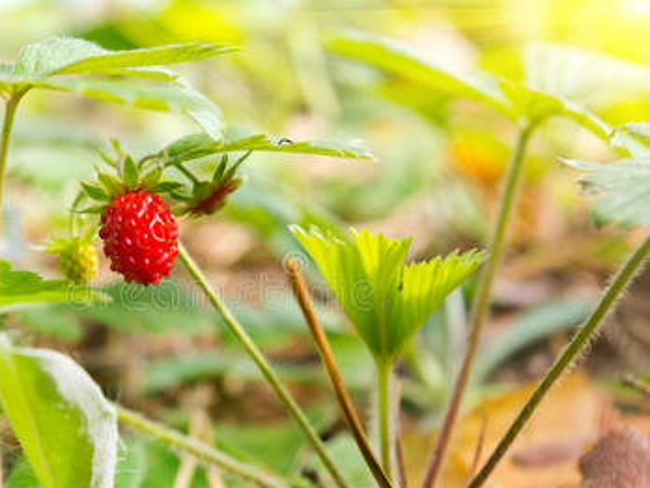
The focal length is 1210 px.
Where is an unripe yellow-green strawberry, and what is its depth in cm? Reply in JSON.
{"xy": [75, 258], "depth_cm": 19.6}
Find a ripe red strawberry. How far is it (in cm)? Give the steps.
Position in the image: (139, 236)
Edges: (129, 191), (152, 283)
Size in pixels = sqrt((152 - 129)^2 + (283 - 191)^2) = 95 px
Actual size ≈ 1.5 cm
Distance = focal length * actual size / size in pixels = 1210 * 1.5 / 95 = 19.1 cm
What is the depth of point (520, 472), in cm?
25.1
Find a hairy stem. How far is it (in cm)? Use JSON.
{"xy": [479, 316], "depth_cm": 22.7}
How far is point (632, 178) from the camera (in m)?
0.171
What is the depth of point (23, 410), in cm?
17.4
